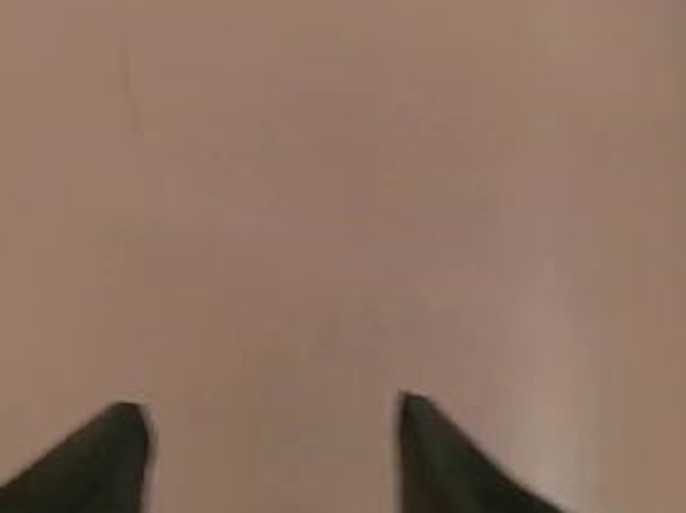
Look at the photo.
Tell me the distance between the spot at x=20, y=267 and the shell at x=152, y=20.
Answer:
The shell at x=152, y=20 lies at a distance from the spot at x=20, y=267 of about 7.7 centimeters.
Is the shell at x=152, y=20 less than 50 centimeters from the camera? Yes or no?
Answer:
Yes.
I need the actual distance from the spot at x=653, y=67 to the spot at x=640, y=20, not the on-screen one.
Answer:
distance from the spot at x=653, y=67 to the spot at x=640, y=20 is roughly 1.4 centimeters
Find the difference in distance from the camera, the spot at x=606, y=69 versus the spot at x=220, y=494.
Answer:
The front-to-back separation from the spot at x=220, y=494 back to the spot at x=606, y=69 is 4.2 centimeters.
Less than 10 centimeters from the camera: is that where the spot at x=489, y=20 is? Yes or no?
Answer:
No.
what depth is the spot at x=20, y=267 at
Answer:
The estimated depth of the spot at x=20, y=267 from the camera is 22.9 centimeters.
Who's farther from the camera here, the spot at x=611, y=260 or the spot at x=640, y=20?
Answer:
As for the spot at x=611, y=260 and the spot at x=640, y=20, the farther away is the spot at x=640, y=20.
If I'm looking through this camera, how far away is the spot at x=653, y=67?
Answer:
In this image, the depth of the spot at x=653, y=67 is roughly 24.6 centimeters.
